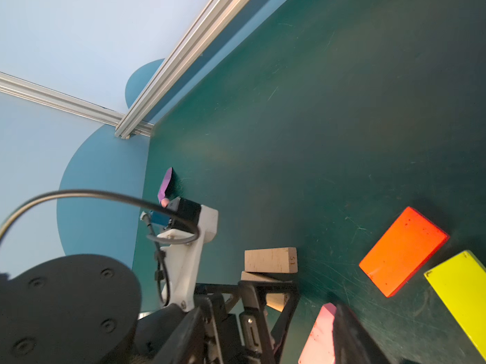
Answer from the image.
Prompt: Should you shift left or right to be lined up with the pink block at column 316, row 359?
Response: Right.

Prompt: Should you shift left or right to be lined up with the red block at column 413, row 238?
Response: Right.

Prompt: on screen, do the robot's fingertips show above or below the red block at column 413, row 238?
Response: Below.

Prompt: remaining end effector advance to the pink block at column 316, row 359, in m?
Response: 0.058 meters.

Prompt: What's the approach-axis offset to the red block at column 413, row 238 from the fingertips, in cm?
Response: 7.0 centimeters.

